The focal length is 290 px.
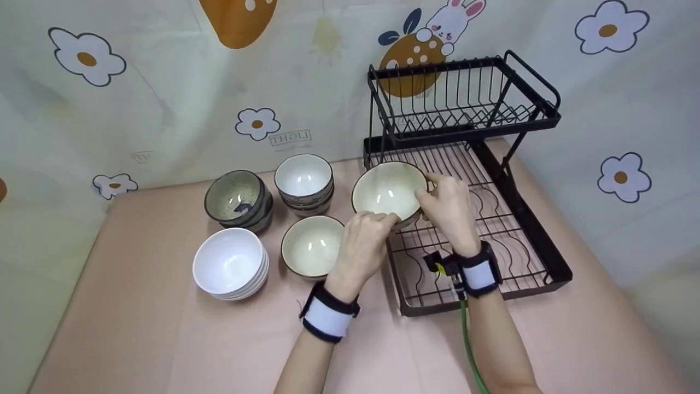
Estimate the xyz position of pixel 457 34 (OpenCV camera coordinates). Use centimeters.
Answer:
(18.4, -28.7, 51.0)

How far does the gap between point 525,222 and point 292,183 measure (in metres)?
0.477

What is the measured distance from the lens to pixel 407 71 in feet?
1.721

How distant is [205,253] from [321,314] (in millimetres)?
240

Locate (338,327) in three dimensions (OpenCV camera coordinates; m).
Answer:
(-0.021, 0.169, 0.365)

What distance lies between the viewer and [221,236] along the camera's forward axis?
1.620 feet

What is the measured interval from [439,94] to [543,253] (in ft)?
1.301

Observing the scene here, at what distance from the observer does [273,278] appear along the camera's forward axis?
547mm

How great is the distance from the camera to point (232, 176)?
584mm

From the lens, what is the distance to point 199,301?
52.2 cm

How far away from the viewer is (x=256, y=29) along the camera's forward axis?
412 millimetres

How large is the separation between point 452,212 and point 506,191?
291mm

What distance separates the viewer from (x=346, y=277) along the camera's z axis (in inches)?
14.74

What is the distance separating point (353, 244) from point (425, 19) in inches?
15.39

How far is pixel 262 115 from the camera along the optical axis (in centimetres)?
57.4

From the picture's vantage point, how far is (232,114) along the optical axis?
547mm

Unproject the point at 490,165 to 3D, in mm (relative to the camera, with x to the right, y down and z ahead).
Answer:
(309, -66, 647)

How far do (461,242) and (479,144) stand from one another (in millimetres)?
400
